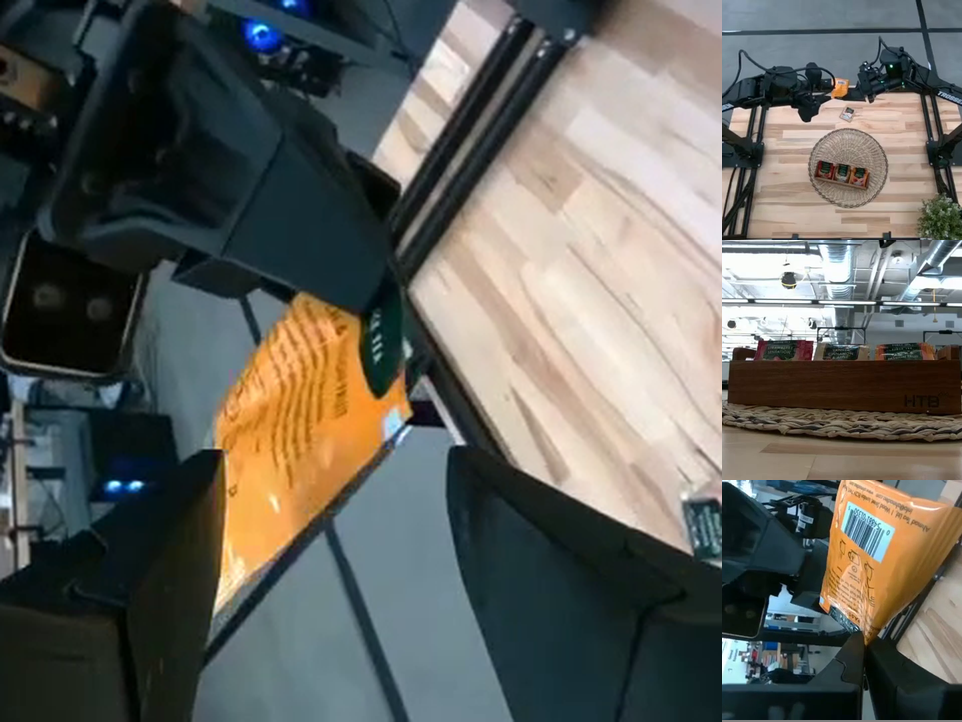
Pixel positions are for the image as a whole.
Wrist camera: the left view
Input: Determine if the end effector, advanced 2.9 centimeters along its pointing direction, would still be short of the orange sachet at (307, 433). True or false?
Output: False.
